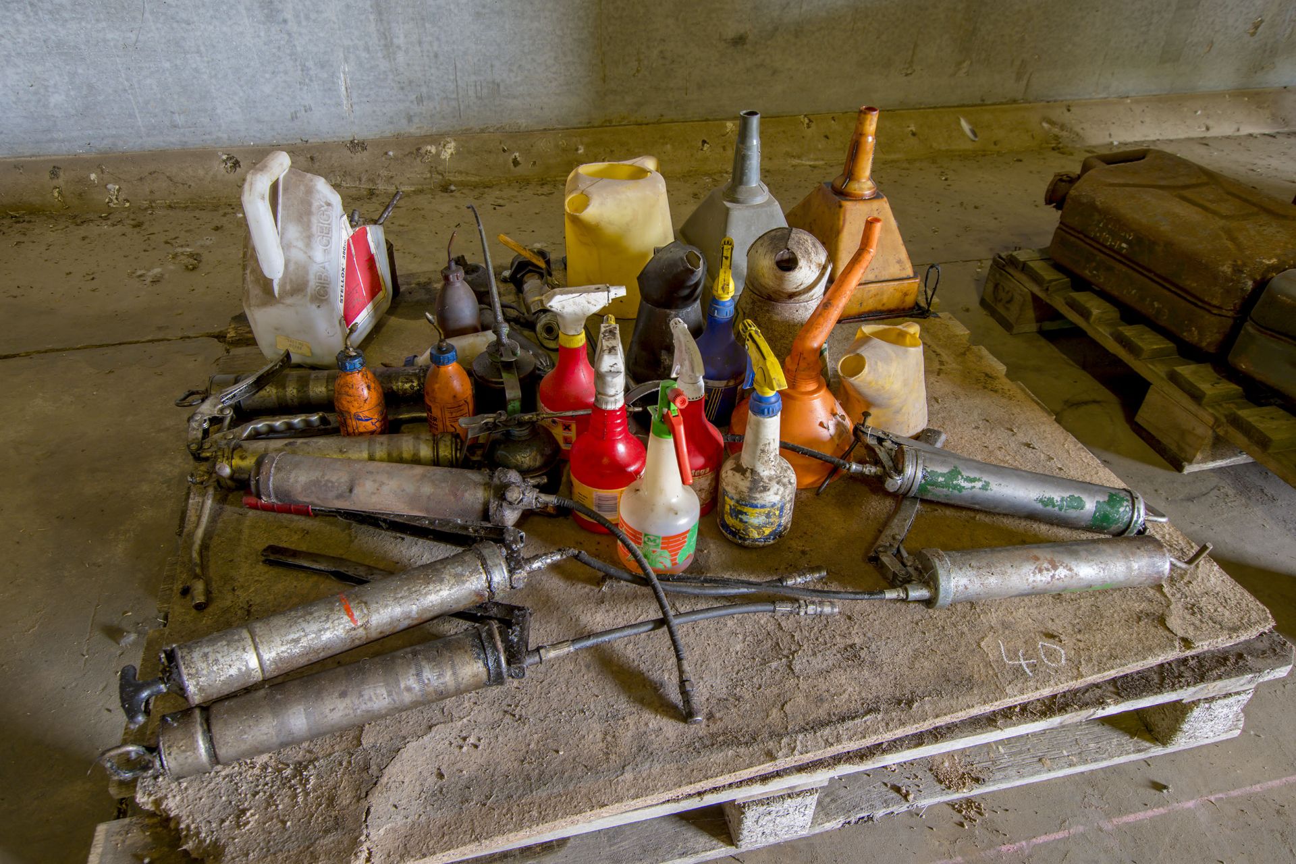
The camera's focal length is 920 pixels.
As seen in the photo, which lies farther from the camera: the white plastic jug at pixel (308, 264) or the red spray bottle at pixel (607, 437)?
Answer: Comparing the white plastic jug at pixel (308, 264) with the red spray bottle at pixel (607, 437), the object at greater depth is the white plastic jug.
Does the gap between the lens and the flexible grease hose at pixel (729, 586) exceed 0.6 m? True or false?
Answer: true
